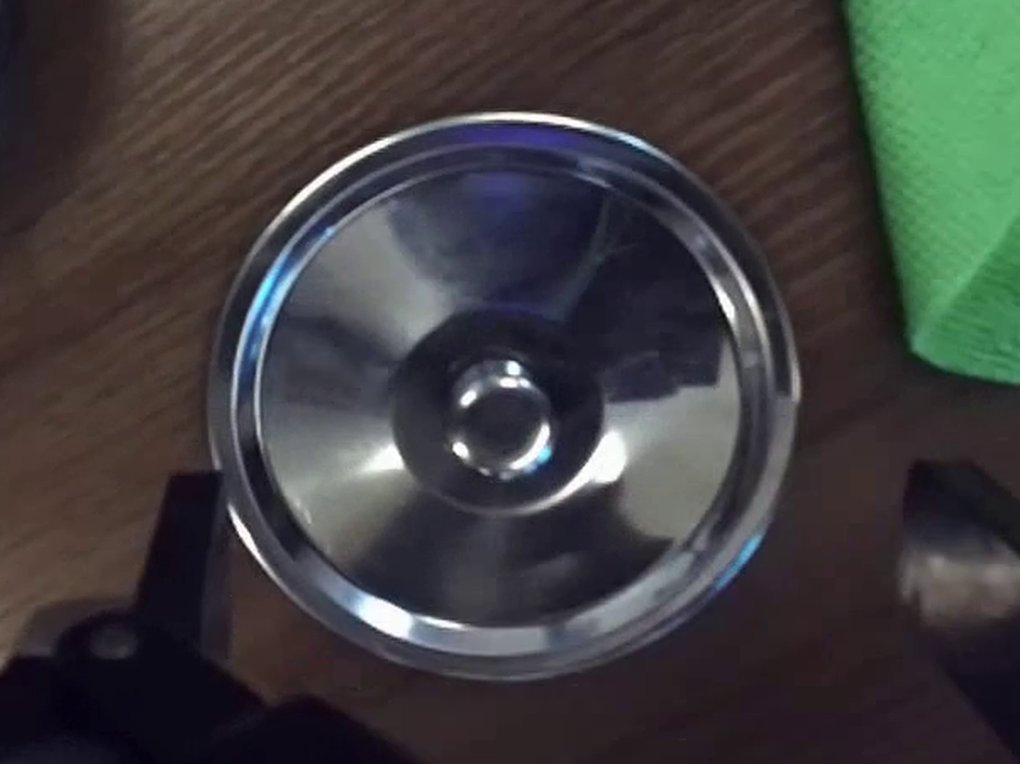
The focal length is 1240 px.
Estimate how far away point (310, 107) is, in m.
0.200
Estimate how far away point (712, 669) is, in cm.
22.0
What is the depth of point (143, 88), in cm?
20.2
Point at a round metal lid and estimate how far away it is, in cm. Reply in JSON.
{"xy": [507, 371], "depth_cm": 20.5}
